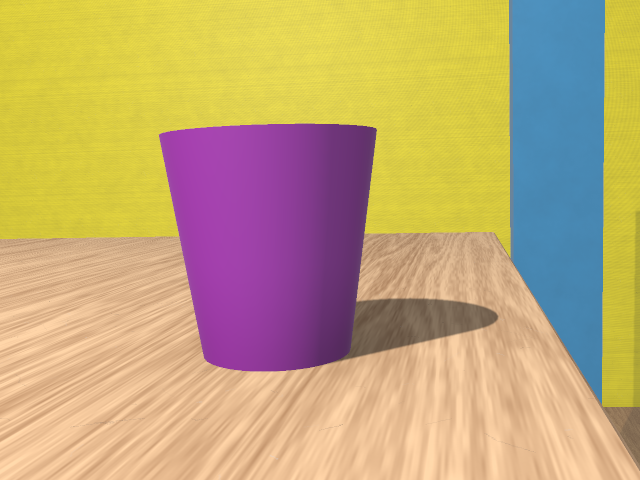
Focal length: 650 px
Checking: how far is the cup located at (272, 238) from my camera right now? Measure in inches. I'd estimate 9.0 inches.
From where this photo was taken, how far away is pixel (339, 354)? Measure in inches. Close to 10.0 inches.
Who's closer to the camera, pixel (293, 55) or pixel (234, 355)? Pixel (234, 355), it seems.
